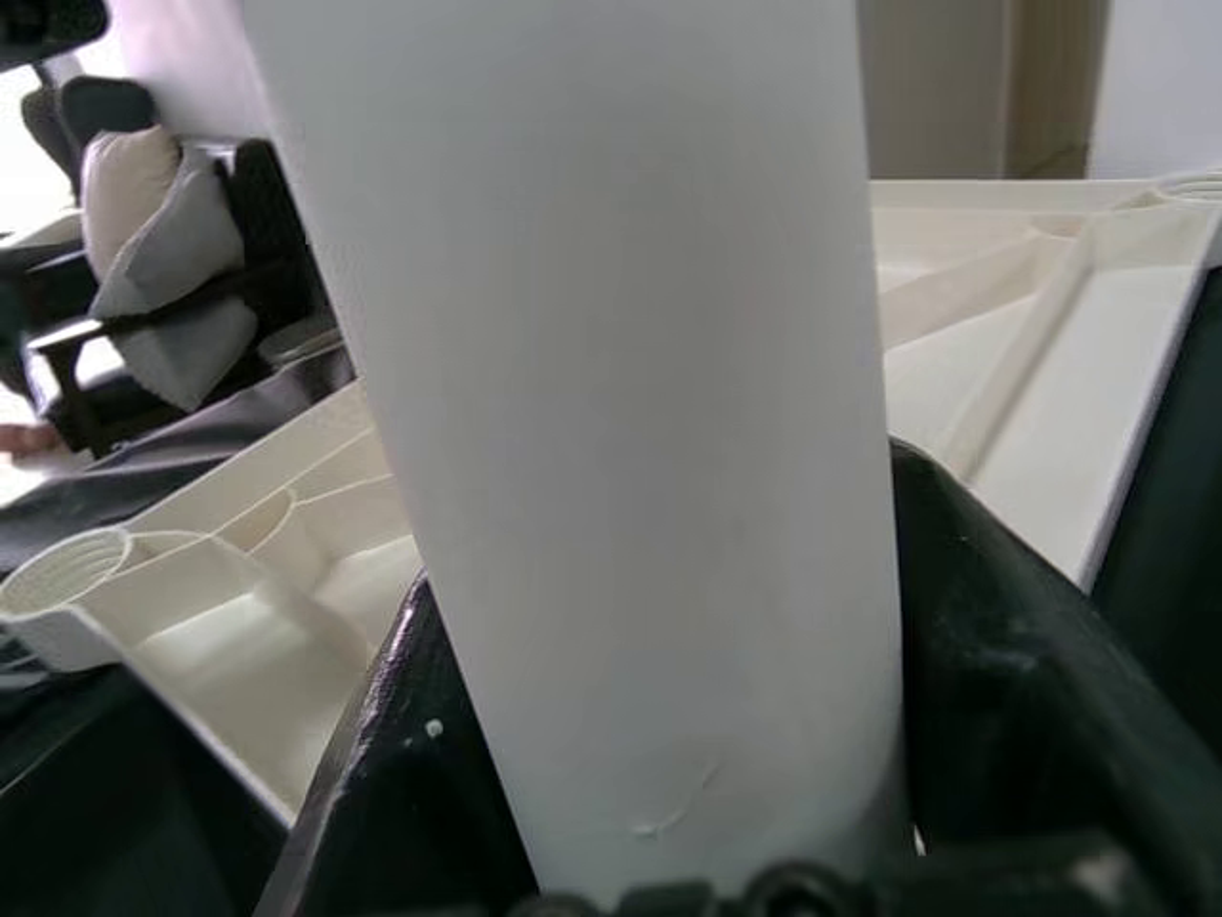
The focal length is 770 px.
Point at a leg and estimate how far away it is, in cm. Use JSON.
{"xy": [611, 421], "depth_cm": 5.2}
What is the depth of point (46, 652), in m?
0.29
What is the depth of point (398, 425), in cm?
5.7
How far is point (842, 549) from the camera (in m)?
0.06
